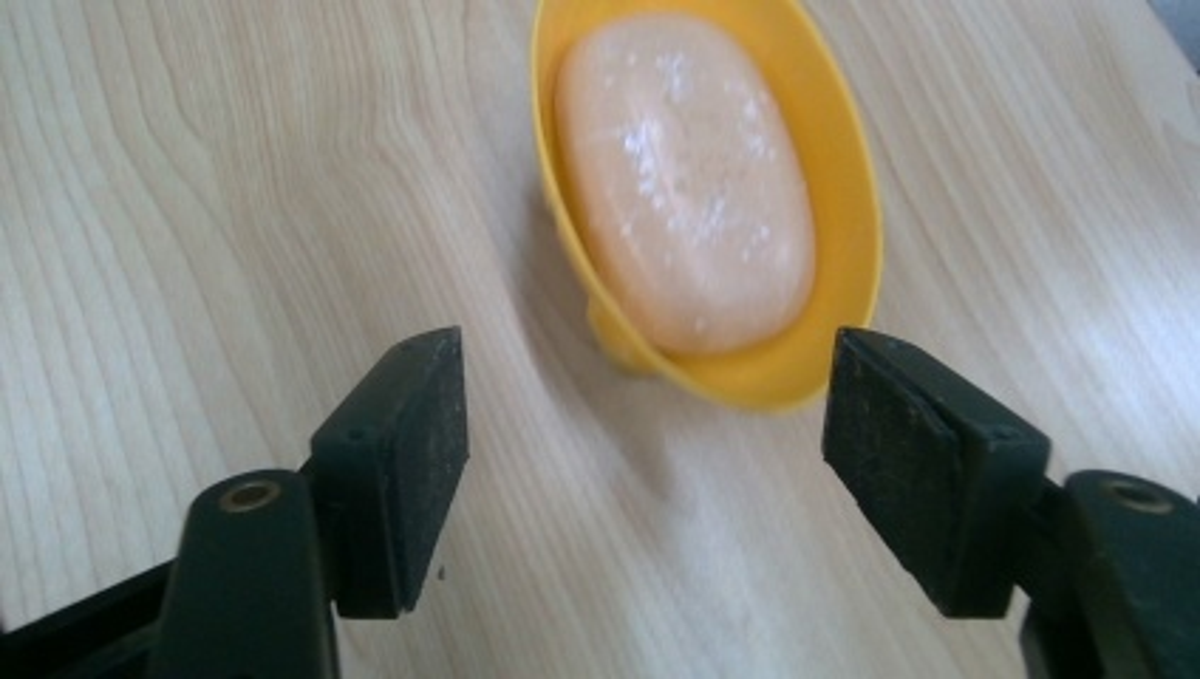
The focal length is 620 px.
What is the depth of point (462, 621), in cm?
16.0
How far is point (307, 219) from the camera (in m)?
0.180
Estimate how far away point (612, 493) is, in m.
0.171
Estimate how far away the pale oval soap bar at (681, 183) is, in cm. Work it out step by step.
Physical size ≈ 5.5 cm
Edge pixels: (577, 218), (792, 146)
Apparent size = sqrt((792 - 577)^2 + (218 - 146)^2) = 227 px
Depth = focal length * physical size / apparent size = 620 * 5.5 / 227 = 15.0 cm
